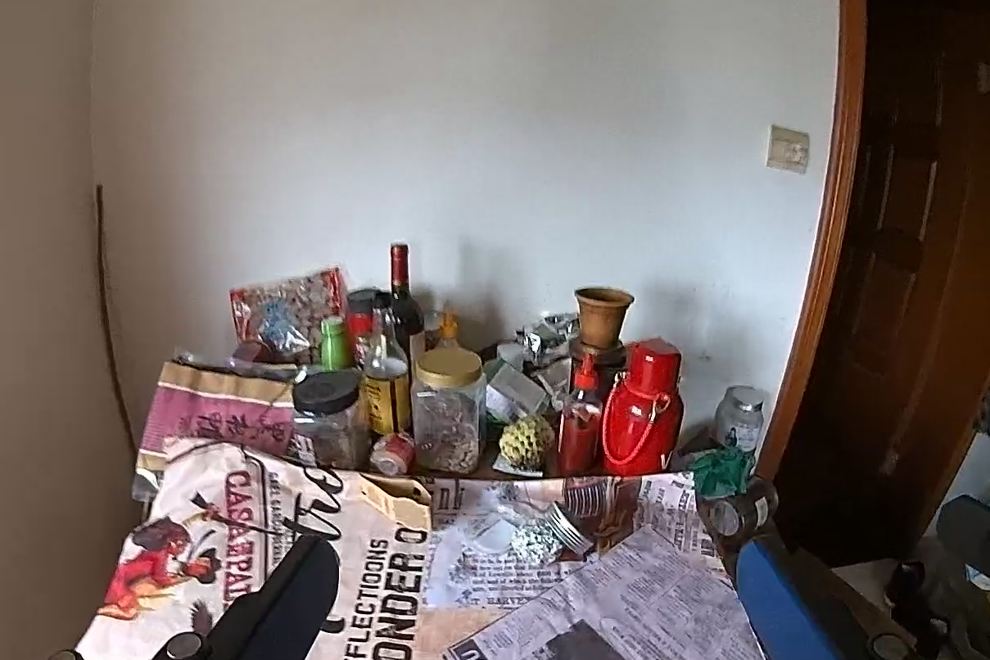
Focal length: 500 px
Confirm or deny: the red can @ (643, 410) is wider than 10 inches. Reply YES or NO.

NO

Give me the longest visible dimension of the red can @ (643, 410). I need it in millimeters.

close to 183 millimeters

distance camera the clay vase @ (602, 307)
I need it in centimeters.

About 67.9 centimeters.

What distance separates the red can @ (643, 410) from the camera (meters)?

Somewhere near 0.631 meters.

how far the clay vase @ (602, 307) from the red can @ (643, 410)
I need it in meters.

Around 0.155 meters, point to point.

